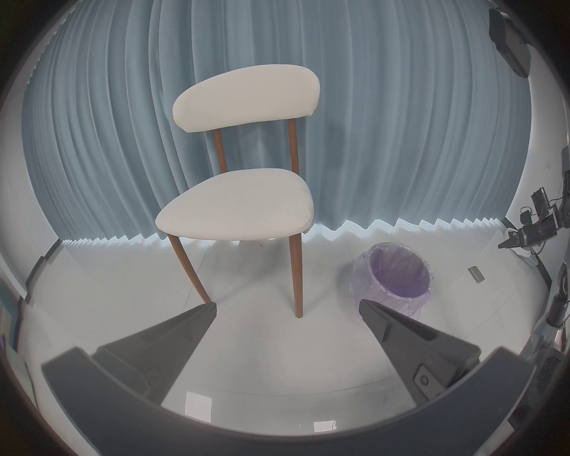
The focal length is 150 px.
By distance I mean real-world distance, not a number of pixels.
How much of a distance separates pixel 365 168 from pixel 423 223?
0.66m

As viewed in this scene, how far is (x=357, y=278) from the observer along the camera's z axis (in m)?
0.52

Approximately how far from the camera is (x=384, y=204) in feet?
2.57

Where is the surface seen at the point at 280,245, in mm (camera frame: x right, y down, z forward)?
(-24, 101, 930)

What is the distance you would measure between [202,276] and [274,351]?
573 millimetres

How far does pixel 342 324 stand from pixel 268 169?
0.66 m

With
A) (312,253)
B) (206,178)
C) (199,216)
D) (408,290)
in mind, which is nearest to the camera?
(199,216)

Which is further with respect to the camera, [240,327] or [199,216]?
[240,327]

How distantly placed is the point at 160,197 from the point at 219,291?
62.0 cm

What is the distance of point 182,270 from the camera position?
74.3cm

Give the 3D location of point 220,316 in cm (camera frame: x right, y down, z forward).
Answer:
(-29.3, 40.1, 60.7)

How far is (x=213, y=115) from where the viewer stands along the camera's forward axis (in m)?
0.41

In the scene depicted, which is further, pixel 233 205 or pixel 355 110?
pixel 355 110

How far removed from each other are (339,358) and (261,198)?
23.47 inches

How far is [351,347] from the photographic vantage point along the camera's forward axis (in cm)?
45.2

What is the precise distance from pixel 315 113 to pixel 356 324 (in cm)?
87.4

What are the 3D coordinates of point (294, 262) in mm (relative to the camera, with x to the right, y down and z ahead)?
(22, 84, 372)

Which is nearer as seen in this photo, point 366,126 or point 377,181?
point 366,126

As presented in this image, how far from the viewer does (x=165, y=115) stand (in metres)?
0.45

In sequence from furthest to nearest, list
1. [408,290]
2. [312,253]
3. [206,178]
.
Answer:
[312,253] > [206,178] > [408,290]

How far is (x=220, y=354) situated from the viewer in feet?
1.55

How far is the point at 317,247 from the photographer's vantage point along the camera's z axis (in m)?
0.88

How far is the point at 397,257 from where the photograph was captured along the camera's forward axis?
1.665 ft
